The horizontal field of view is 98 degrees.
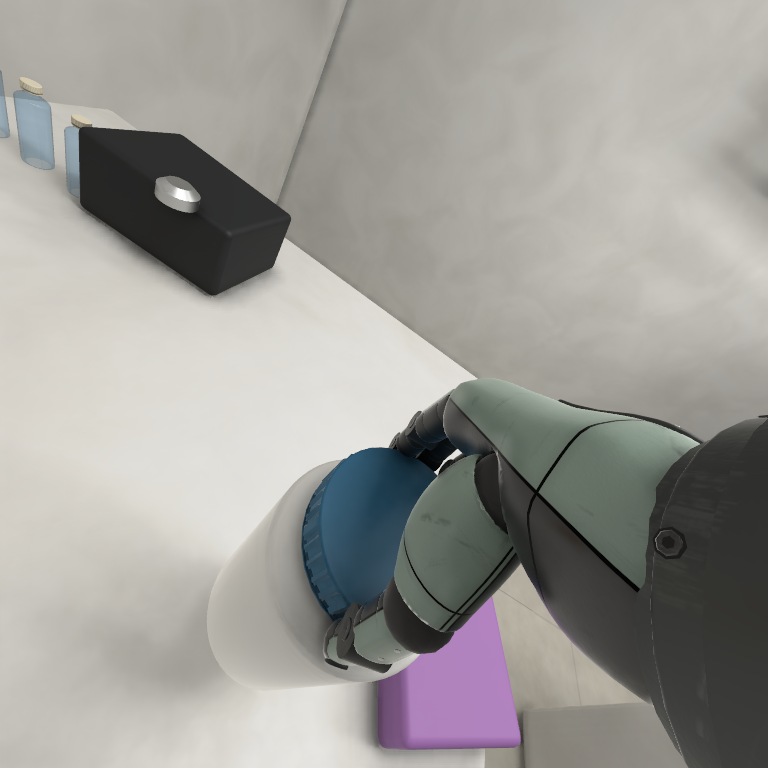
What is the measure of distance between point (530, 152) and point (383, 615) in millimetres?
2431

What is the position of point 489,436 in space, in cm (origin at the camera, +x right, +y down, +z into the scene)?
(2.9, 1.5, 9.3)

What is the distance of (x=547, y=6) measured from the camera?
1.601 metres

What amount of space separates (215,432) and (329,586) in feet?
1.305

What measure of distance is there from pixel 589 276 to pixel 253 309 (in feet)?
7.382

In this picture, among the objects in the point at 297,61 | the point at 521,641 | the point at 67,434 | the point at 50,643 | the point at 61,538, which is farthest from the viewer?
the point at 297,61

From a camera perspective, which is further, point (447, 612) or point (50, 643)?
point (50, 643)

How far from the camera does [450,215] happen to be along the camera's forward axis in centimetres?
219.2

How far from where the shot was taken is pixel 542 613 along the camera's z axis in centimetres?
158.3

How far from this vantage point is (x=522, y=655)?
1388 millimetres

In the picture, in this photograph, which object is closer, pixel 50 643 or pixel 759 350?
pixel 50 643

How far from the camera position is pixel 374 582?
0.139 m

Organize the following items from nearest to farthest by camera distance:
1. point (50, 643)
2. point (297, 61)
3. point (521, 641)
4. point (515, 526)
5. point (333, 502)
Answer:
point (515, 526), point (333, 502), point (50, 643), point (521, 641), point (297, 61)

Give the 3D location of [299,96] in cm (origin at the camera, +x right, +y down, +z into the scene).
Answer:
(-48.6, -165.3, 192.3)

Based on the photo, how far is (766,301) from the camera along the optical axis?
1989mm

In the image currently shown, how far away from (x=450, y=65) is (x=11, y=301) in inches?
89.56

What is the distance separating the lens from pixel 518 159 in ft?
6.371

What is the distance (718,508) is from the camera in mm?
38

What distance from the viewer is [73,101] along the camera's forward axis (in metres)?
0.998

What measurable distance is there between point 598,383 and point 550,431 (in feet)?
9.615

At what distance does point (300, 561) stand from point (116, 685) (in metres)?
0.287

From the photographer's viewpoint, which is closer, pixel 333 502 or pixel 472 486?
pixel 472 486

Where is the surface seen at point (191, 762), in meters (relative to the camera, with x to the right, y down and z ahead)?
(-0.160, 0.315, 0.278)
